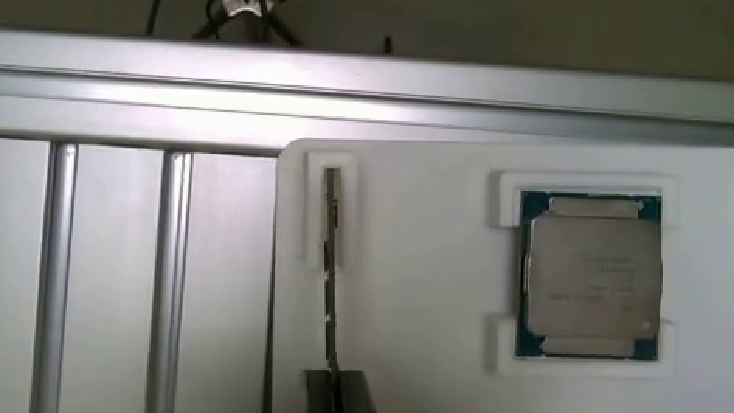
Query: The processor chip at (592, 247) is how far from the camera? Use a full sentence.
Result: The processor chip at (592, 247) has a depth from the camera of 19 cm.
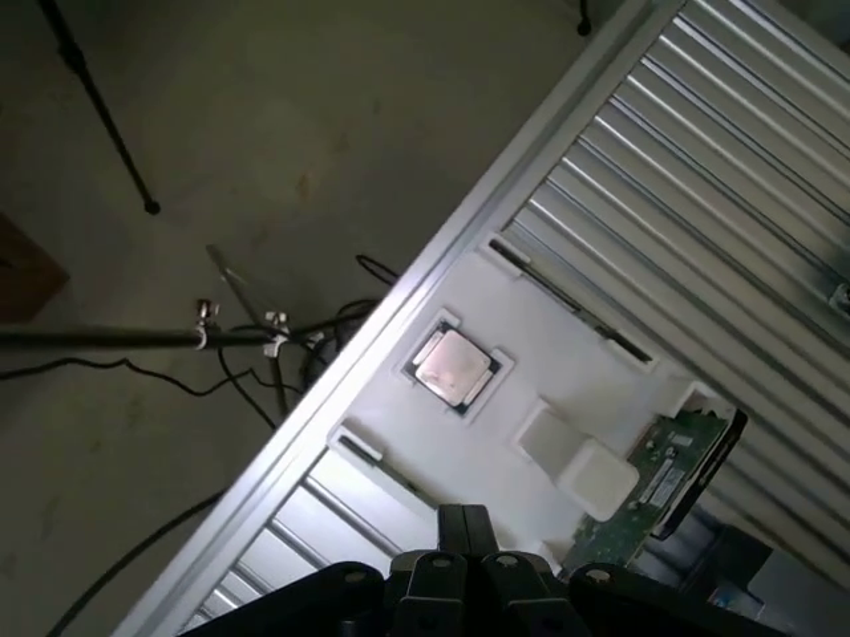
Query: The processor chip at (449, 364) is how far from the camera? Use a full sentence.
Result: The processor chip at (449, 364) has a depth from the camera of 36 cm.
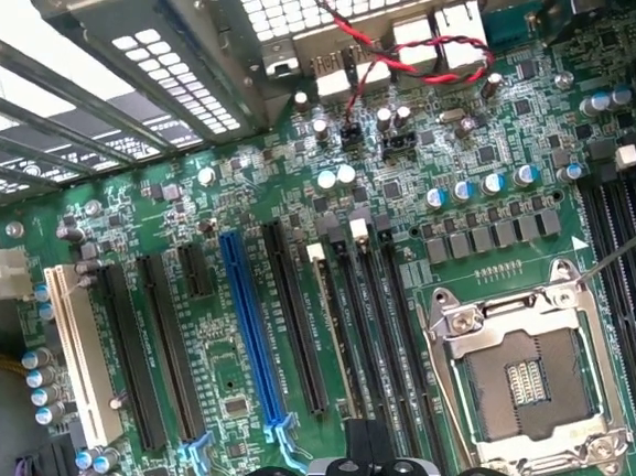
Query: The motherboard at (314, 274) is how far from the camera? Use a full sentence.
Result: The motherboard at (314, 274) has a depth from the camera of 20 cm.
